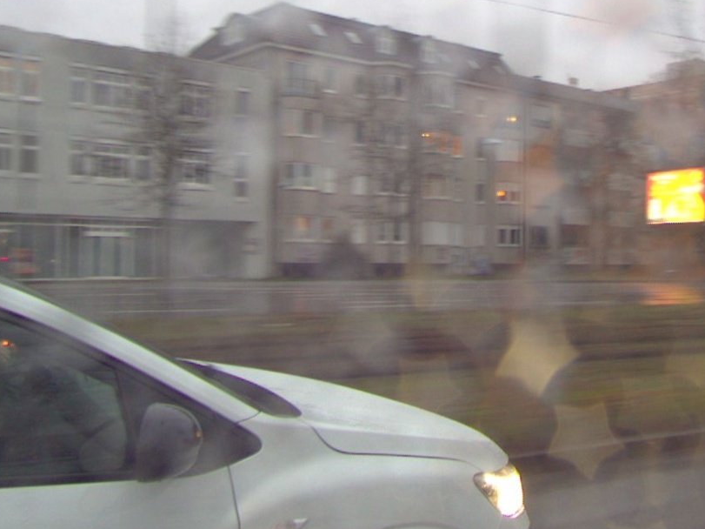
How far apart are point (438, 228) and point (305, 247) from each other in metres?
10.9

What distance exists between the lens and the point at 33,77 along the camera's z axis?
38904 millimetres

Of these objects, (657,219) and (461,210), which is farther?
(461,210)

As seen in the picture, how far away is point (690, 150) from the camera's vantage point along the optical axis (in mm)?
49551

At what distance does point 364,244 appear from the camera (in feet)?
174

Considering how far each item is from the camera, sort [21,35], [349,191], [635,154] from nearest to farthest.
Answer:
1. [21,35]
2. [349,191]
3. [635,154]

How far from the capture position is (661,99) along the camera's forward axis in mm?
58704

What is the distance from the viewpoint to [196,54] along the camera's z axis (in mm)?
44298

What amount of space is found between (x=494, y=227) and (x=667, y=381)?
52739 millimetres

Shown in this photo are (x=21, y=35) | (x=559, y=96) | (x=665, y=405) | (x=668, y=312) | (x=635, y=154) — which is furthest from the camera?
(x=559, y=96)

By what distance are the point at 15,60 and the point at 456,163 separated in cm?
2994

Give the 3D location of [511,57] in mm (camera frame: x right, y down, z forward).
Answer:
(1233, -1543, 6587)

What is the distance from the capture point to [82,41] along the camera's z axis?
40101 mm

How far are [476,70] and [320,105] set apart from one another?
14082 millimetres

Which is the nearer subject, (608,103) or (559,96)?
(559,96)

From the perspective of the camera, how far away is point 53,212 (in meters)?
40.0

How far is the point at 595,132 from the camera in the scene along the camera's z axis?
40657 millimetres

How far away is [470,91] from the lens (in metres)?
58.8

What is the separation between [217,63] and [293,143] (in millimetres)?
6369

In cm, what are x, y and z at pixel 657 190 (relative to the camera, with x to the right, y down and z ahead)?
(1550, -361, 4316)

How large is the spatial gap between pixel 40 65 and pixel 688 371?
3629 cm

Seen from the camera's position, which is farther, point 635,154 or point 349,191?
point 635,154

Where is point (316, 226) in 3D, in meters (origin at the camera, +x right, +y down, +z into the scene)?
(-2.12, -2.20, 50.64)
